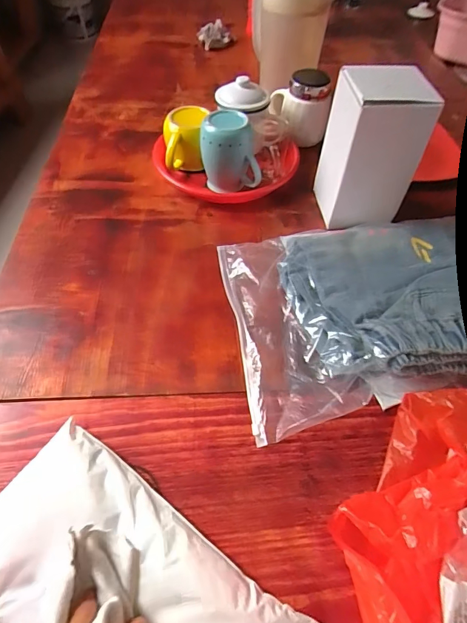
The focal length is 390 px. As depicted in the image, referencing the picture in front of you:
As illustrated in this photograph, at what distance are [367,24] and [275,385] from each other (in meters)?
1.355

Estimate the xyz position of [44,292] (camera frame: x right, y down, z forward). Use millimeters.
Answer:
(-260, -26, 544)

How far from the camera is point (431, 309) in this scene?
1.620 feet

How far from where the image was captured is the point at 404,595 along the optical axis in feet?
1.063

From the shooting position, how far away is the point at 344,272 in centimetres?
54.3

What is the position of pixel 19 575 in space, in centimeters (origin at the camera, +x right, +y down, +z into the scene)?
(-18.9, 23.2, 34.8)

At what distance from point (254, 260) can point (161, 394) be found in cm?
23.6

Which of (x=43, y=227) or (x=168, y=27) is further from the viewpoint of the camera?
(x=168, y=27)

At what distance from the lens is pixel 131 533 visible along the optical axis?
1.183ft

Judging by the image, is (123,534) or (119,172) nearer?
(123,534)

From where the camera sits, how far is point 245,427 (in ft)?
1.433

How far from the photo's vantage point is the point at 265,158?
2.441ft

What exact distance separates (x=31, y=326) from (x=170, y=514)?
30.0 cm

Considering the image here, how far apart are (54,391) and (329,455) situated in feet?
1.050

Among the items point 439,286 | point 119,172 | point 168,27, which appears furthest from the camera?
point 168,27

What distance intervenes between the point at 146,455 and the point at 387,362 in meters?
0.282

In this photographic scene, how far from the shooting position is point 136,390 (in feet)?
1.516

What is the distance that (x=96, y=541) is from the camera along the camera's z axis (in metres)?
0.352

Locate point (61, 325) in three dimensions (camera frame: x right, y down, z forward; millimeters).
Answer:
(-223, 19, 513)

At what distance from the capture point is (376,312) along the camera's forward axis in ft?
1.611

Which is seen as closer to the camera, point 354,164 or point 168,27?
point 354,164

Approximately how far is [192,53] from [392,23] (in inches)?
27.78

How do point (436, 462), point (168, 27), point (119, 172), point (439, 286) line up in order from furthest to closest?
point (168, 27), point (119, 172), point (439, 286), point (436, 462)
